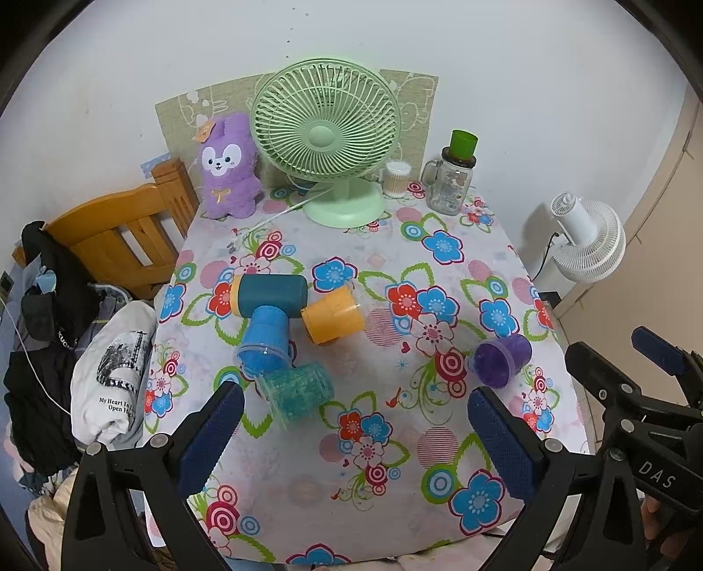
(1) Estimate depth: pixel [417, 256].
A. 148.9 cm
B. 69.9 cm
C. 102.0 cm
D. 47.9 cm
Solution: D
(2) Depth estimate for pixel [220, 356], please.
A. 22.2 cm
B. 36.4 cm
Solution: B
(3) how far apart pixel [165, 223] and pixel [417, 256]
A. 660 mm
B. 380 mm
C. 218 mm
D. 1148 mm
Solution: A
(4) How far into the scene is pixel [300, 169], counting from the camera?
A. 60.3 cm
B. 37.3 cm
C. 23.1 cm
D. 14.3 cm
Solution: B
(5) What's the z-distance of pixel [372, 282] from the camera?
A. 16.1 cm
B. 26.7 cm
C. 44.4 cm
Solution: C
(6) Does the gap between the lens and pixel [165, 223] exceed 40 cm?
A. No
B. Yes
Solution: B
